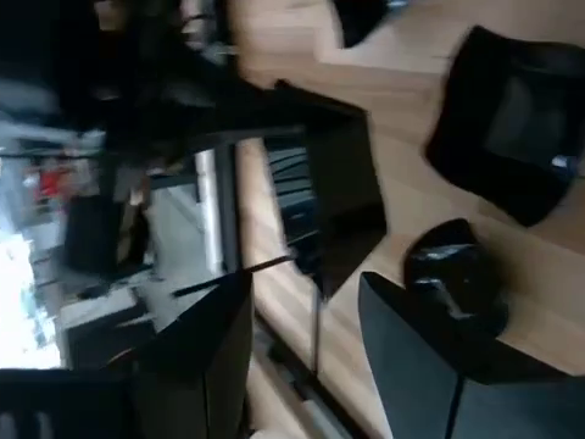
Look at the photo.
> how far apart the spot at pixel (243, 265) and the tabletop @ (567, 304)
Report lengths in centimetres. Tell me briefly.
Just about 53.1 centimetres.
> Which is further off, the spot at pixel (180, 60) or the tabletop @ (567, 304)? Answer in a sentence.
The tabletop @ (567, 304) sits farther back.
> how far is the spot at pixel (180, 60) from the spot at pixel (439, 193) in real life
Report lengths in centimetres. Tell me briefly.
Roughly 22.0 centimetres in a straight line.
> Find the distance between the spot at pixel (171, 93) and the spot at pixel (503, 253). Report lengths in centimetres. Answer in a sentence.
It's about 24.0 centimetres.
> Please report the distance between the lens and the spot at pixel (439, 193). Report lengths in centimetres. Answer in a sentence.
It's 31.5 centimetres away.
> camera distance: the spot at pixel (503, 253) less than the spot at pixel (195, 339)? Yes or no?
No
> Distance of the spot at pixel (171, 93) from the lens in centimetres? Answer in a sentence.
It's roughly 18.6 centimetres from the lens.
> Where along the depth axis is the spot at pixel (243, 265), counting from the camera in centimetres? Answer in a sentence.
It's 71.2 centimetres away.
